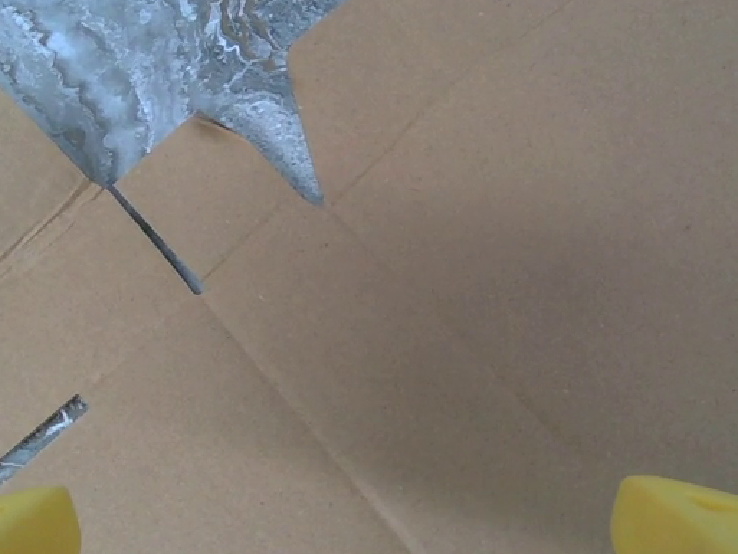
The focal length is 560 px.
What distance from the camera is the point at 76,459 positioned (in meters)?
0.173

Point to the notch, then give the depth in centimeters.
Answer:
(287, 133), 20.0 centimeters

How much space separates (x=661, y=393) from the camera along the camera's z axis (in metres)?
0.164

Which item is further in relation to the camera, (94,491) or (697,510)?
(94,491)

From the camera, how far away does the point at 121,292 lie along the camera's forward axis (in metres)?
0.189

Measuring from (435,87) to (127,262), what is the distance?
124 mm

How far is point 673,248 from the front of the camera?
17.5cm

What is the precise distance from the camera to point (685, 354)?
16.6 cm

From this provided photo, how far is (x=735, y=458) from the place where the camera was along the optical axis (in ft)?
0.515

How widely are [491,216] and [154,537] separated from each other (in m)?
0.145

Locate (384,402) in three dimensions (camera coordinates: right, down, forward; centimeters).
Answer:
(0.5, 3.8, 17.0)

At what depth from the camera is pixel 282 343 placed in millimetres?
178

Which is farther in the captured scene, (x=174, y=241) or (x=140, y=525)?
(x=174, y=241)

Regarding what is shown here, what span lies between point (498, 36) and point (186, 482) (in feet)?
0.601

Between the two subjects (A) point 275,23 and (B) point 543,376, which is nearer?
(B) point 543,376

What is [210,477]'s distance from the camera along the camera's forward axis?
0.168 metres

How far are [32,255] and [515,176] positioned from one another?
0.563 ft

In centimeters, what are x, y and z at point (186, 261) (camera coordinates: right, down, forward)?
(-6.3, -0.5, 19.0)
